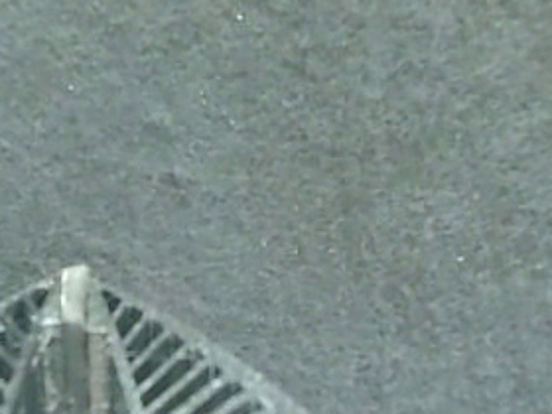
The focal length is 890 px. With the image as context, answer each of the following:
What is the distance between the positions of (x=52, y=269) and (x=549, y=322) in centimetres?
7.7

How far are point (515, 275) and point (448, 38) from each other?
1.50 inches

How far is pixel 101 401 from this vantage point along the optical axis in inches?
4.87

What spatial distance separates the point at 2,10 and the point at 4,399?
7.0cm

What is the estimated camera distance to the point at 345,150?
14.4 cm

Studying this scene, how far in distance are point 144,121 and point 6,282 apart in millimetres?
35

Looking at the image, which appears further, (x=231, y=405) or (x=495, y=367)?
(x=495, y=367)

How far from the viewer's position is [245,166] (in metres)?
0.144

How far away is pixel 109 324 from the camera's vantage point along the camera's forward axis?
120mm

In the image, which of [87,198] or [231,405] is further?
[87,198]

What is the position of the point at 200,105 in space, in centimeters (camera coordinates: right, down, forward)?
(-1.2, -1.6, 14.4)

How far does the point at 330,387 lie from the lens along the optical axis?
14.3 cm

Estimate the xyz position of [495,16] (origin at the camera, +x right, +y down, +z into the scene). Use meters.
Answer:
(0.034, -0.030, 0.145)

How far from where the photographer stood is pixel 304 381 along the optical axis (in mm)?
143

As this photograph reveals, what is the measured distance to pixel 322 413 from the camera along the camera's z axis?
0.143m

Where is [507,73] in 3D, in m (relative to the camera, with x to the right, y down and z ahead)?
(0.036, -0.021, 0.145)

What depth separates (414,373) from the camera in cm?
14.4

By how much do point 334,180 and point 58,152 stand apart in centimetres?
4.5

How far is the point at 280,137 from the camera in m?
0.144

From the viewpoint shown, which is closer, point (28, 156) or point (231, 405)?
point (231, 405)

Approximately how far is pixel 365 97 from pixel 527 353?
0.046m
